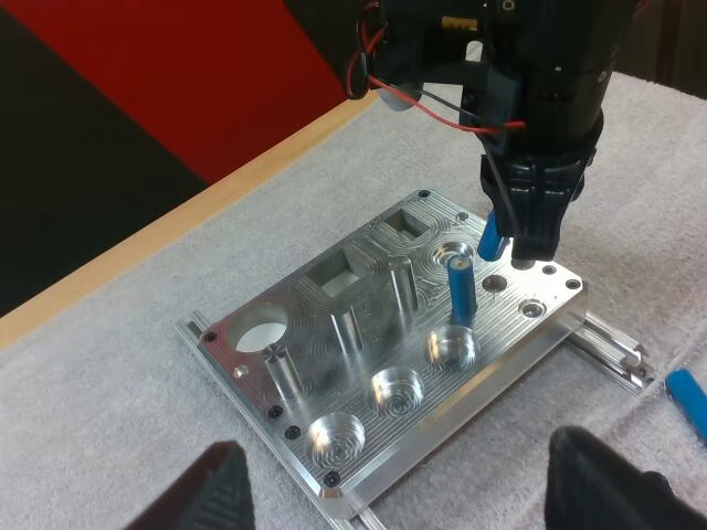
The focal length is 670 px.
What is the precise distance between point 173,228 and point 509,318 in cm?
39.7

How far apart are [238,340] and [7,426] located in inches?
8.72

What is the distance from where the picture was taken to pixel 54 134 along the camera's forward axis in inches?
35.90

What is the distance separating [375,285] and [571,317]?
0.149 metres

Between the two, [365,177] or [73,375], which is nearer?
[73,375]

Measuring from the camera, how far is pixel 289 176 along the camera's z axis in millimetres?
744

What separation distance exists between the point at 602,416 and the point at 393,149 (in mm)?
384

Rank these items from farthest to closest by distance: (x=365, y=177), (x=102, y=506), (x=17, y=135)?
(x=17, y=135), (x=365, y=177), (x=102, y=506)

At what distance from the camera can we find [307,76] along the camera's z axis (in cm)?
116.2

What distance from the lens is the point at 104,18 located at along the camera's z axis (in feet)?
2.900

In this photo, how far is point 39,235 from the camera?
0.963m

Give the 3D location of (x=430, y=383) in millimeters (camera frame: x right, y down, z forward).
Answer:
(43, 72, 457)

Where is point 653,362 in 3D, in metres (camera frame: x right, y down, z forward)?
(0.210, 0.062, 0.496)

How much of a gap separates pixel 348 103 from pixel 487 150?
20.45 inches

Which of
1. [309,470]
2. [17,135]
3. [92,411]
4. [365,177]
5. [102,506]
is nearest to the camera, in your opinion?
[309,470]

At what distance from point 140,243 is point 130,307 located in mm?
94

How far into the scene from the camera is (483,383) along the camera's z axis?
45.8 centimetres

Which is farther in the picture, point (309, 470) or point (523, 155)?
point (309, 470)

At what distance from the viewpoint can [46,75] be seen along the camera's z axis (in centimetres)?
87.0

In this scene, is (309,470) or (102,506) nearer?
(309,470)

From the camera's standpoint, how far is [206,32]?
994mm

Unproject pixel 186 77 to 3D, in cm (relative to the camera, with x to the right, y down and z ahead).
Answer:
(-26.9, -29.8, 100.7)

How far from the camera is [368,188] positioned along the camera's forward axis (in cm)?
70.2
